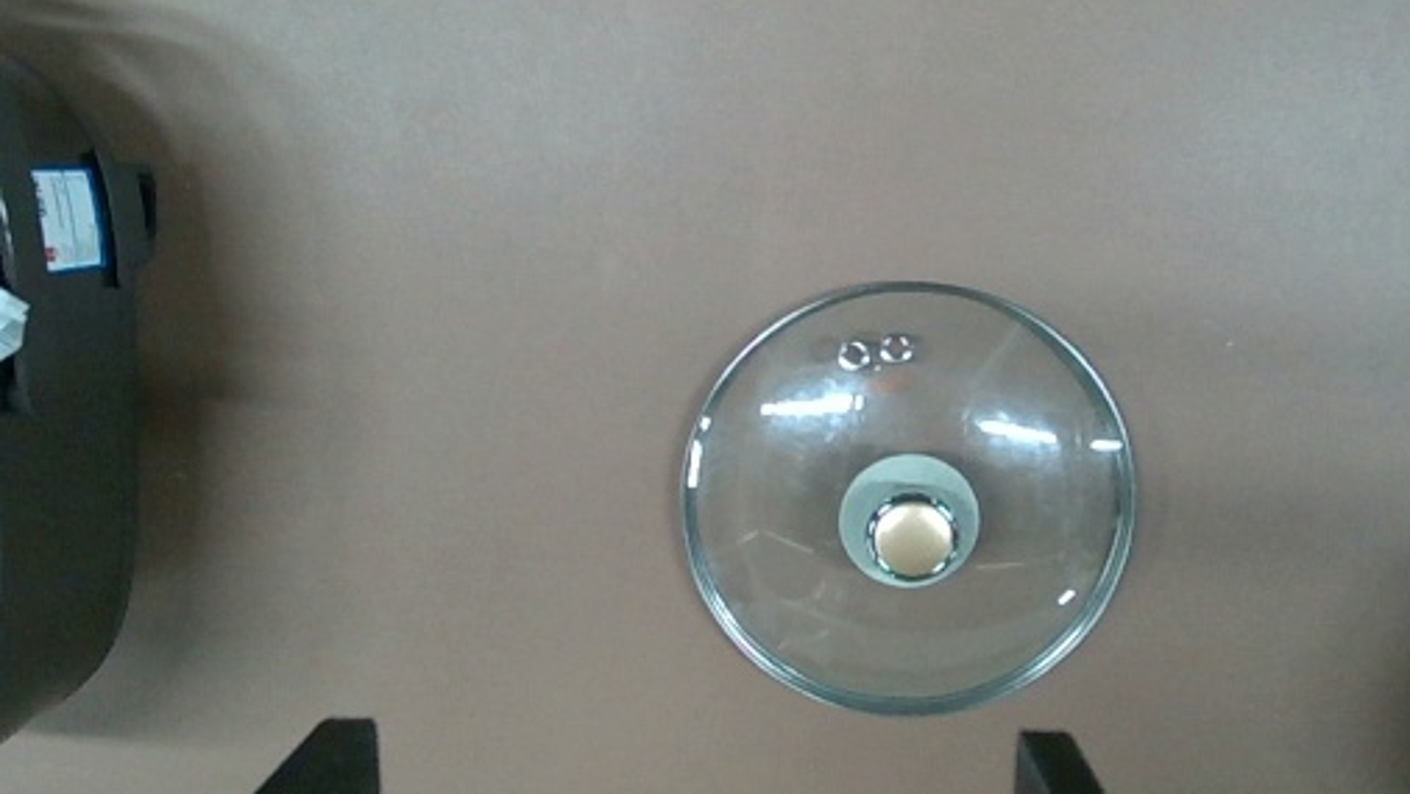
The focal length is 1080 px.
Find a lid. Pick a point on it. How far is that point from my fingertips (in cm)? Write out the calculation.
Where the fingertips would meet: at (699, 788), depth ≈ 16.4 cm
Lid: at (909, 472), depth ≈ 55.0 cm
Forward = object depth - fingertip depth = 55.0 - 16.4 = 38.6 cm
Right of the fingertips ≈ 8.3 cm
Down from the fingertips ≈ -1.5 cm
Total distance = sqrt(forward^2 + right^2 + down^2) = sqrt(38.6^2 + 8.3^2 + (-1.5)^2) = 39.5 cm
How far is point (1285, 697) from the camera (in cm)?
59.4
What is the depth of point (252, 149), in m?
0.565
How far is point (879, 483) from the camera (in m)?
0.549
